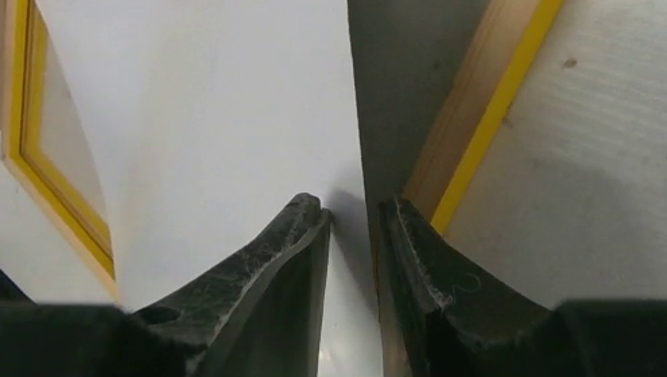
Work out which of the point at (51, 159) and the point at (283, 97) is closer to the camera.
The point at (283, 97), I think.

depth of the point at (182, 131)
27.6 cm from the camera.

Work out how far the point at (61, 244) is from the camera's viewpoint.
47.9 cm, roughly.

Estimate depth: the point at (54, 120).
Somewhere near 42.9 cm.

